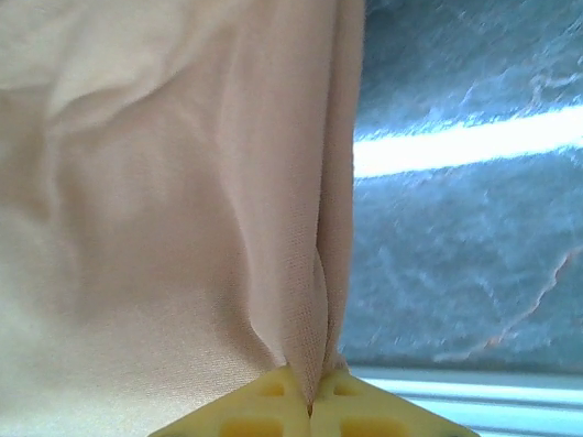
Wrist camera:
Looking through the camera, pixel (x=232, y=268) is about 15.4 cm away.
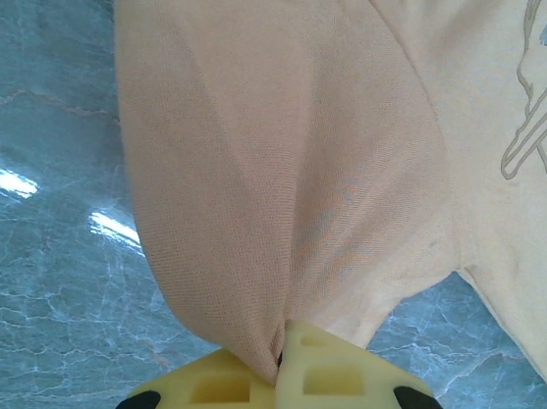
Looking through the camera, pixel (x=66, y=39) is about 11.2 cm away.
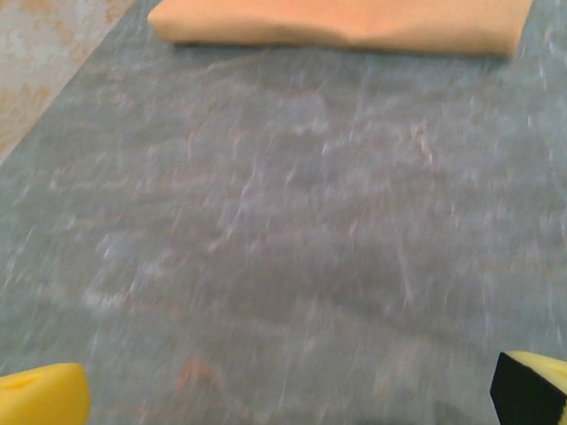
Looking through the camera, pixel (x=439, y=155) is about 18.6 cm away.
